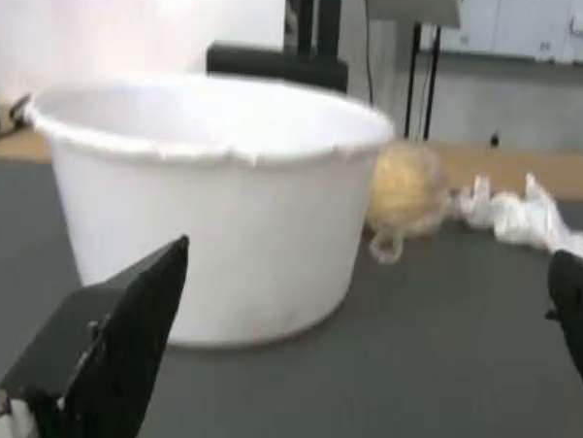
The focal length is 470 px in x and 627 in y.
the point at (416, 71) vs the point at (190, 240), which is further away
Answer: point at (416, 71)
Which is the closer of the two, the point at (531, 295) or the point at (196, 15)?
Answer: point at (531, 295)
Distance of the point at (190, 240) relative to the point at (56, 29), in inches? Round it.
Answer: 26
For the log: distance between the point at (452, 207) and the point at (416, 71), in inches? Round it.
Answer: 97
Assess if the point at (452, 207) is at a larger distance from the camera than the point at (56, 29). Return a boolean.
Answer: False
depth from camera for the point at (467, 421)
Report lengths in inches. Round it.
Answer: 9
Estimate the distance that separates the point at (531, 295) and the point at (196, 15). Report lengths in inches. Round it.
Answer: 25
